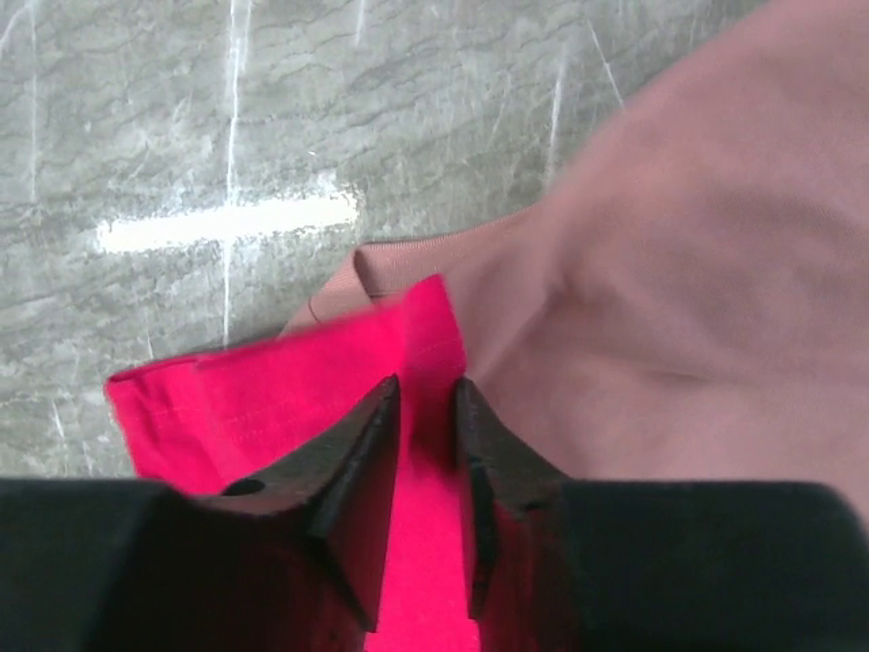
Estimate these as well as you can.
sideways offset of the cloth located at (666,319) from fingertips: Right by 3 inches.
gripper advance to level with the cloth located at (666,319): 1 inch.
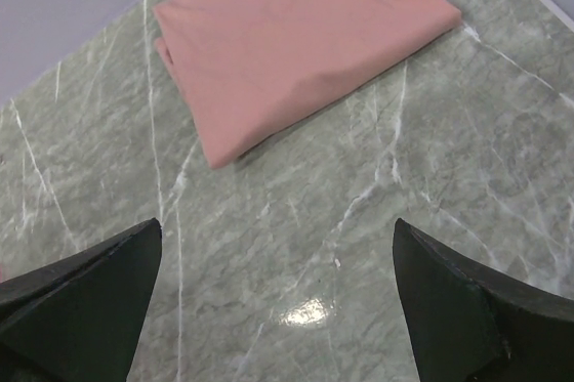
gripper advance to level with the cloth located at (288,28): 11 inches.
